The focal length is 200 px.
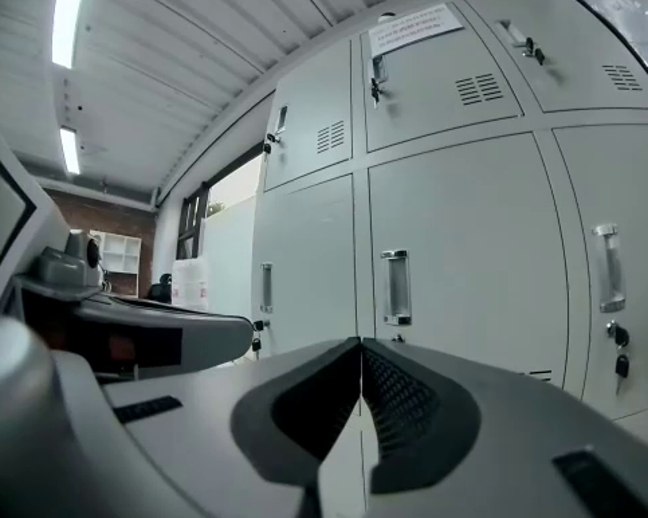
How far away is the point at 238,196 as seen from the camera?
7.628ft

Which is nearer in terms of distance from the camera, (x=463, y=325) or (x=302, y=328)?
(x=463, y=325)

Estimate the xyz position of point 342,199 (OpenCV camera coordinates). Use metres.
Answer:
(0.032, -0.106, 0.349)

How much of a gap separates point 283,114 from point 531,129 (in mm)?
577

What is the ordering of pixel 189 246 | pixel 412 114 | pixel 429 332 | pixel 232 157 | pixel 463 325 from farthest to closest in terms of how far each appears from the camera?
pixel 189 246 > pixel 232 157 > pixel 412 114 > pixel 429 332 > pixel 463 325

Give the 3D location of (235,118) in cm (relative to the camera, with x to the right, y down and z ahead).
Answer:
(-94.7, -137.4, 175.0)

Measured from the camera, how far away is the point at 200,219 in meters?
2.928

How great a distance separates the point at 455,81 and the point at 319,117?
0.971ft

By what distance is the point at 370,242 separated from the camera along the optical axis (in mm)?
310

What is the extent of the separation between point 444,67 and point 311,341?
56.8 cm

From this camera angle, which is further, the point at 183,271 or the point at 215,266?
the point at 215,266

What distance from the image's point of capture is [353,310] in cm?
32.2

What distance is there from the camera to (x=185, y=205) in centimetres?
352.9

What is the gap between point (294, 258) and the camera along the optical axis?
41.4 cm

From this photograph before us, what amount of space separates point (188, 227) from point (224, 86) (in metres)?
2.517

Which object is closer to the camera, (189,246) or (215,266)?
(215,266)

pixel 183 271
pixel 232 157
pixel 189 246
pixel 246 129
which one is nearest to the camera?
pixel 183 271

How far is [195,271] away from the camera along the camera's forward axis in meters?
1.425

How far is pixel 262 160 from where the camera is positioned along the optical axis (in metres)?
0.534

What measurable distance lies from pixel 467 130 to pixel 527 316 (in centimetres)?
27.3

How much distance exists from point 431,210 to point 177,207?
4.462 meters

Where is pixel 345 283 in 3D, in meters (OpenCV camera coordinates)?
(0.035, 0.041, 0.335)

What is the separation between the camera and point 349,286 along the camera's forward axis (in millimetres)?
330
